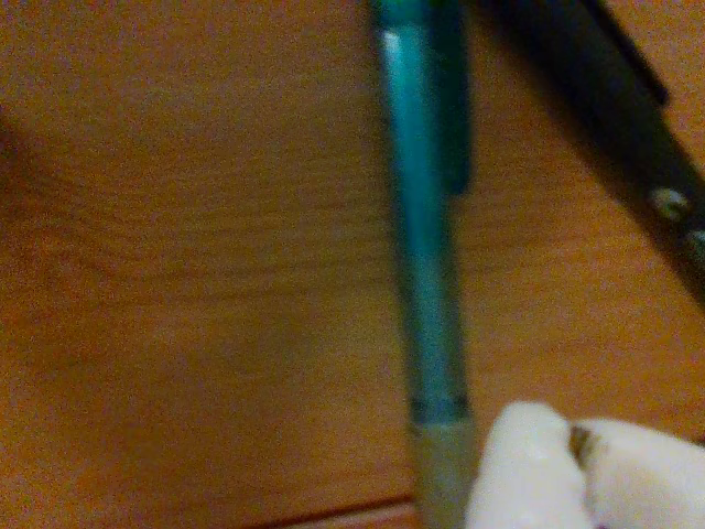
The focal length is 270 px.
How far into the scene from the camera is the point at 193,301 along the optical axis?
74 mm

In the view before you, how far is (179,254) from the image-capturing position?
7.4cm

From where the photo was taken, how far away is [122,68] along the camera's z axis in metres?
0.074

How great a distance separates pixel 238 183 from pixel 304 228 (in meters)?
0.022

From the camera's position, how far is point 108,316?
0.239ft

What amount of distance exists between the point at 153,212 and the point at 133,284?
20 mm

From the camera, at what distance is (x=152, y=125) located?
0.244ft

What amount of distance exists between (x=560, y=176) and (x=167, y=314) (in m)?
0.119

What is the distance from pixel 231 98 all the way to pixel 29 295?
0.076m

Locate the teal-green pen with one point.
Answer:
(424, 254)

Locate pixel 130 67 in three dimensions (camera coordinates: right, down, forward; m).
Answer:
(-0.059, -0.055, 0.074)

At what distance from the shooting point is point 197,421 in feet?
0.242

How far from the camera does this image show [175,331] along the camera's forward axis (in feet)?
0.242

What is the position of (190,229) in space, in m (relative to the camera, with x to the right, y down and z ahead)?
(-0.043, -0.009, 0.075)

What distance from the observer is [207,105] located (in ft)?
0.247
